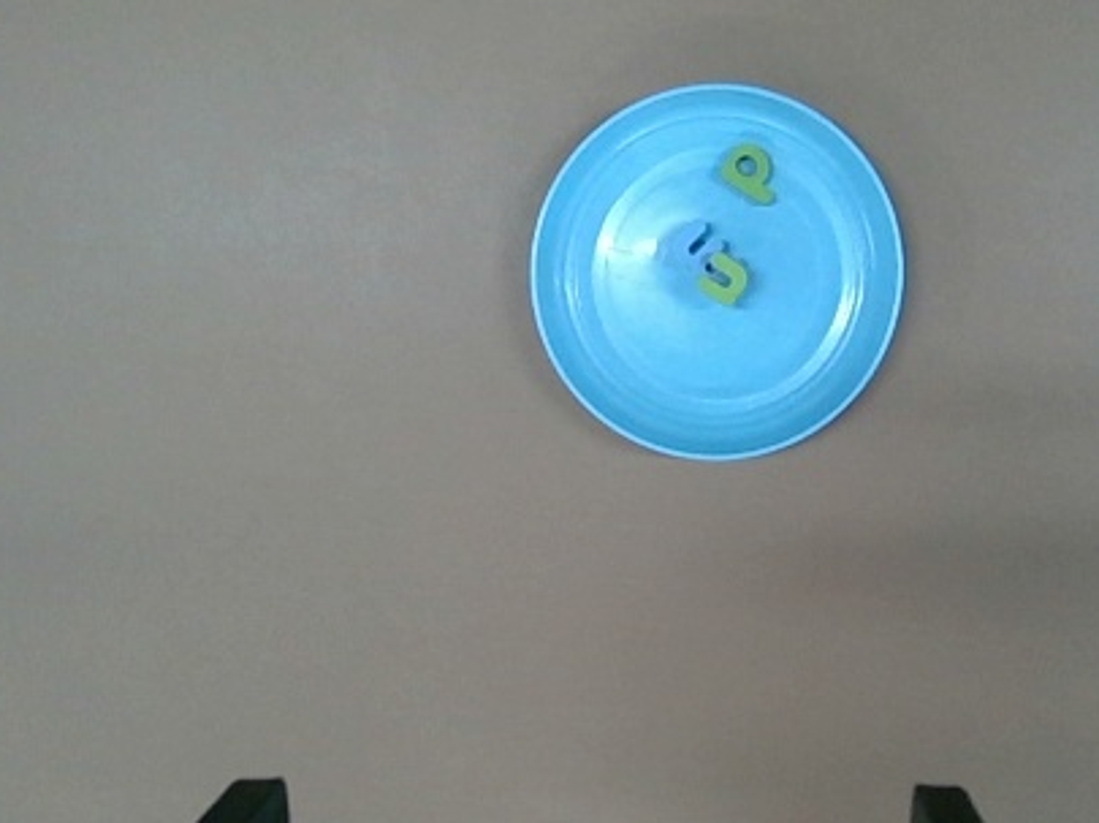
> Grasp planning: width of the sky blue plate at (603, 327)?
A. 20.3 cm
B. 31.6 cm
A
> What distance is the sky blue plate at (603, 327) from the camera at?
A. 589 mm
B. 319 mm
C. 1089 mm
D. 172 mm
A
